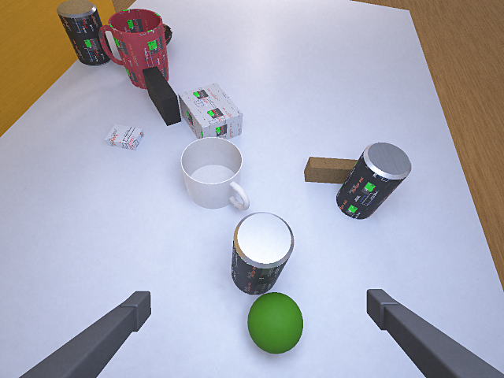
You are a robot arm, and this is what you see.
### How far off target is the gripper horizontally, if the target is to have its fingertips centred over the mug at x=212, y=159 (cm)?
24.3 centimeters.

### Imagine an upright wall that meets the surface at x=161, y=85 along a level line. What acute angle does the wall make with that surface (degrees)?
90°.

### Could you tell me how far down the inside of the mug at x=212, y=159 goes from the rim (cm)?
6.6 centimeters.

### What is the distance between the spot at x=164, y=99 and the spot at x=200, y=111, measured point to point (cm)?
6.7 centimeters.

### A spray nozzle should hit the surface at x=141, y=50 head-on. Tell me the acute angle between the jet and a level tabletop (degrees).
2°.

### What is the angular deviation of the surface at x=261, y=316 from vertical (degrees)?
52°.

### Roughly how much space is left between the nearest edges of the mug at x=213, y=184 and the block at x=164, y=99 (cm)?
12.8 centimeters.

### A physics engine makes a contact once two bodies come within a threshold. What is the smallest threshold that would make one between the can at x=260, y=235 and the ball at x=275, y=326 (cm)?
0.7 centimeters.

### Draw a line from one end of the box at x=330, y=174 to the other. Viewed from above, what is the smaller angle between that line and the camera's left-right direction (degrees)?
1°.

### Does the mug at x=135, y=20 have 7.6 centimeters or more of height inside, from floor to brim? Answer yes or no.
Yes.

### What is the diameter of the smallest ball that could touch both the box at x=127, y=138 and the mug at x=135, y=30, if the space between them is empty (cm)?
12.8 centimeters.

